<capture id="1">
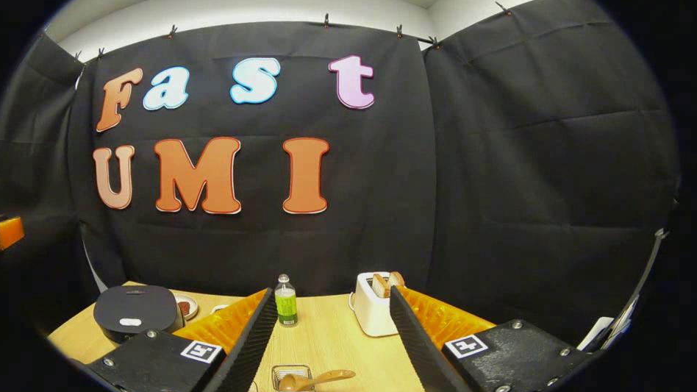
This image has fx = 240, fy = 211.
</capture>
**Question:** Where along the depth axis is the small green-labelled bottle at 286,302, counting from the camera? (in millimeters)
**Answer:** Around 615 mm.

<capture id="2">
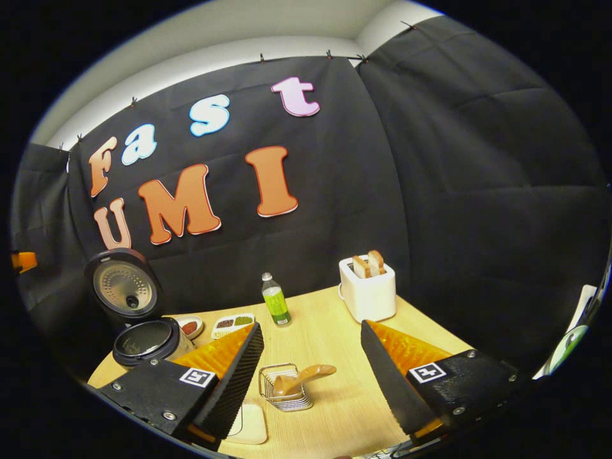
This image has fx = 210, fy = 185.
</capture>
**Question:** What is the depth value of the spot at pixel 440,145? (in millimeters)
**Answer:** Around 621 mm.

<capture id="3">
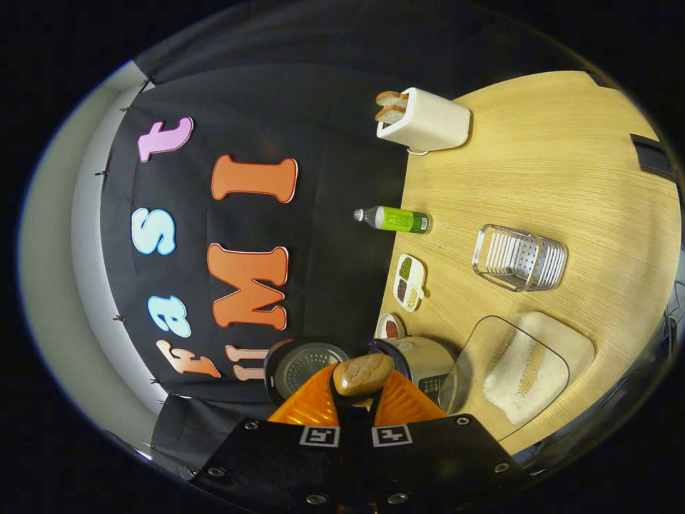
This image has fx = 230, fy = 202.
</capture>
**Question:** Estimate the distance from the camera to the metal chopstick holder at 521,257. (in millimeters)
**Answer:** Around 252 mm.

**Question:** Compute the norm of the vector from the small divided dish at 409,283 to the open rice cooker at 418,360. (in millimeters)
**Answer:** Around 339 mm.

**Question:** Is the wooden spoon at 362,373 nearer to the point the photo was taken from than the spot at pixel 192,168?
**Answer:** Yes.

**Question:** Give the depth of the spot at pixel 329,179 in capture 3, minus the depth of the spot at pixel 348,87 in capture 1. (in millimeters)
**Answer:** -130 mm.

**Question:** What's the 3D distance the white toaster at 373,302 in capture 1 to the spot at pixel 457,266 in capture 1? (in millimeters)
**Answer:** Around 538 mm.

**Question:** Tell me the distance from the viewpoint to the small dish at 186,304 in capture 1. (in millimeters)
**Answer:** Around 619 mm.

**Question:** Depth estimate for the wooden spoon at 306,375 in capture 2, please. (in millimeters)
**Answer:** Around 184 mm.

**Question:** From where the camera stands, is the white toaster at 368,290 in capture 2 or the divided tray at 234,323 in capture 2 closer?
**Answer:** The white toaster.

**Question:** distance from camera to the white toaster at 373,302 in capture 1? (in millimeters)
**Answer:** Around 555 mm.

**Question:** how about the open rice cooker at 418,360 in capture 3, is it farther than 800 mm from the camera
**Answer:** No.

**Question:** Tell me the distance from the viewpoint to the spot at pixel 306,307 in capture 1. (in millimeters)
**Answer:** Around 765 mm.

